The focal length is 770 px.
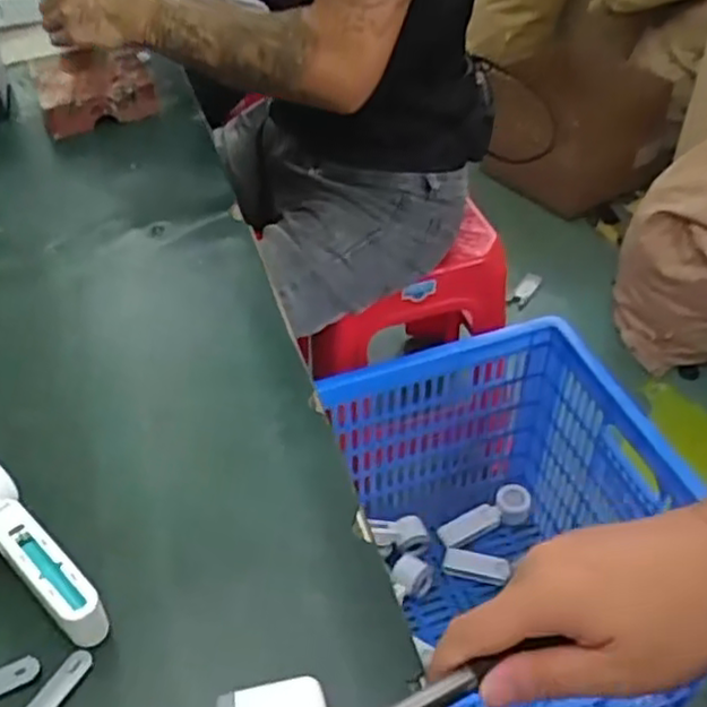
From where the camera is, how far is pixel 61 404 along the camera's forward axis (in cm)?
59.4

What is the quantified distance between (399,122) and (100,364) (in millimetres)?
585

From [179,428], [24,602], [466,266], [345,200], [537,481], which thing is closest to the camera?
[24,602]

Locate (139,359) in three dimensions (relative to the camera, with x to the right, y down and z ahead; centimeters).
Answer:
(-17.8, 0.5, 63.4)

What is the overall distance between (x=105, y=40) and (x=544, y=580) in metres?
0.77

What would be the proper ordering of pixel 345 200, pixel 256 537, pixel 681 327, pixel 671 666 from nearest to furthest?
pixel 671 666
pixel 256 537
pixel 345 200
pixel 681 327

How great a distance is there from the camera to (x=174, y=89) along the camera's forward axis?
95.7 centimetres

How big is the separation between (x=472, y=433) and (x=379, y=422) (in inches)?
7.65

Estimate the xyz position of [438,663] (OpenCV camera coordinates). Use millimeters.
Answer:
(41, 149, 366)

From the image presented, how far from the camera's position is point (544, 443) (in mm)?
1293

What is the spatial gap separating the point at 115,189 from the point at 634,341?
1242 millimetres

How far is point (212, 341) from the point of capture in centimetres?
64.1

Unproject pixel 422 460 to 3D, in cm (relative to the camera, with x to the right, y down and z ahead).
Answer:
(11.2, 17.7, 126.6)

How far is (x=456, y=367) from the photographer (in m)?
1.13

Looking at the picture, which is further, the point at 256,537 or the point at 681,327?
the point at 681,327

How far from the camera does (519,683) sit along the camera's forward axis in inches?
13.83

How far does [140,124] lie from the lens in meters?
0.90

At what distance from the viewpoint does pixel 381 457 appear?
1.22m

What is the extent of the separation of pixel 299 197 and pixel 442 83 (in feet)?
0.78

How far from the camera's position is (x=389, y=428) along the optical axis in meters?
1.17

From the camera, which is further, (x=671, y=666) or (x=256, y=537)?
(x=256, y=537)

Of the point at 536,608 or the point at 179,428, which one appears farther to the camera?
the point at 179,428

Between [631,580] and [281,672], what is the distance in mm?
205
